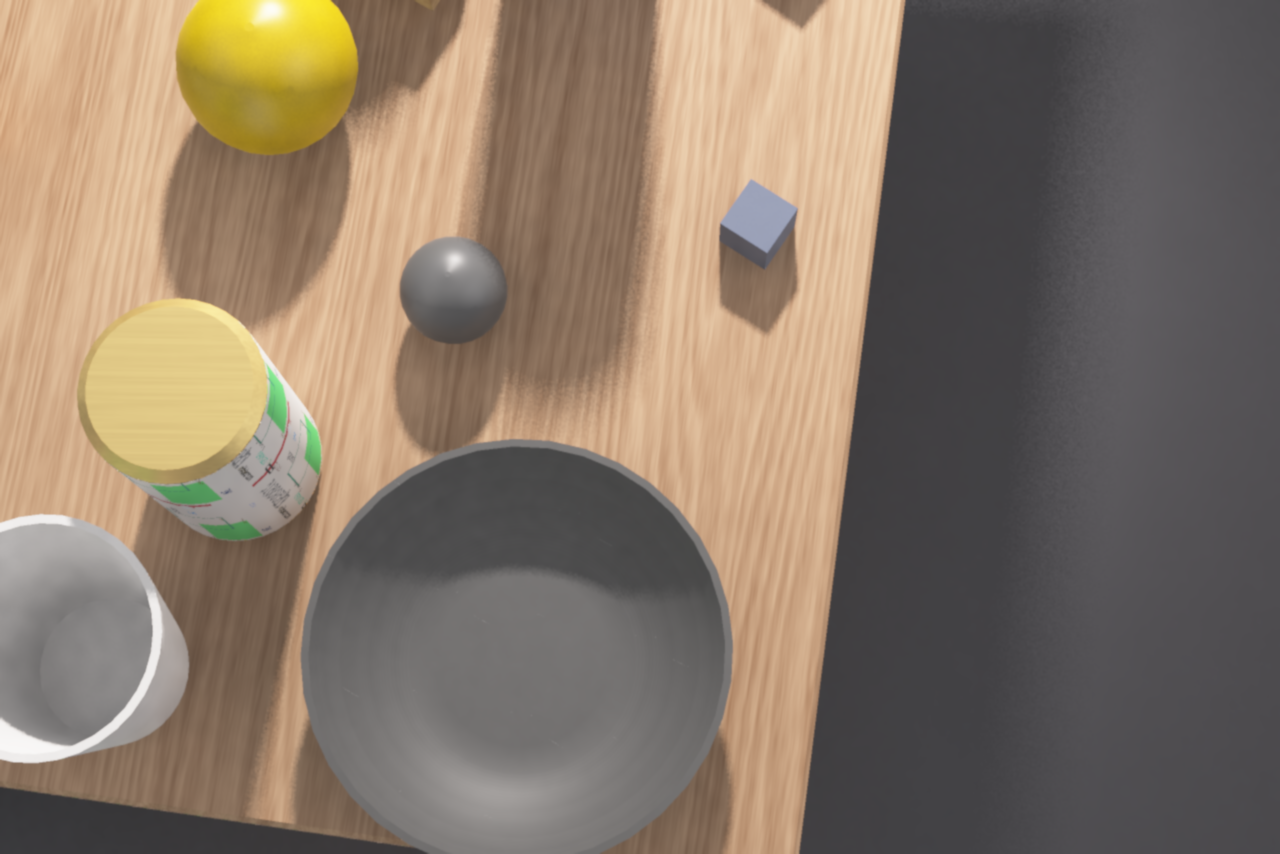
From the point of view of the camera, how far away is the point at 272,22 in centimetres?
79.9

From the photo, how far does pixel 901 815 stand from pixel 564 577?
3.041 ft

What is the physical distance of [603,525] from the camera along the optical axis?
2.661 ft

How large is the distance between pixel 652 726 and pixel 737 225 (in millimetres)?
201

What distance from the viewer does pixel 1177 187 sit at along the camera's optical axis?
179.0 centimetres

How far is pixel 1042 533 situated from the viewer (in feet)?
5.657

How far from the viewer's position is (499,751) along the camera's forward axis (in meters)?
0.801

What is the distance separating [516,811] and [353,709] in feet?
0.240

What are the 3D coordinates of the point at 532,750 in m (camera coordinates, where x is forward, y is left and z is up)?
(0.801, 0.041, -0.125)

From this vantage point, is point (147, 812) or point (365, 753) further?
point (147, 812)

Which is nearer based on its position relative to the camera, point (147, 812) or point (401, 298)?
point (401, 298)

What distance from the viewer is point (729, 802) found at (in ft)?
2.623

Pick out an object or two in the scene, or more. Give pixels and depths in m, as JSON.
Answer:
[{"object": "block", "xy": [757, 224], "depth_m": 0.828}, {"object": "bowl", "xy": [516, 652], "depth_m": 0.810}]

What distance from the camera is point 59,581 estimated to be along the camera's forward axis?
2.584ft

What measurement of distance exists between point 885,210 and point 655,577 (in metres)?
1.035

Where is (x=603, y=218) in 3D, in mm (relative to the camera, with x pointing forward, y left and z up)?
(854, 15, 86)

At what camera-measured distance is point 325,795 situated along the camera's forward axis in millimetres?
803
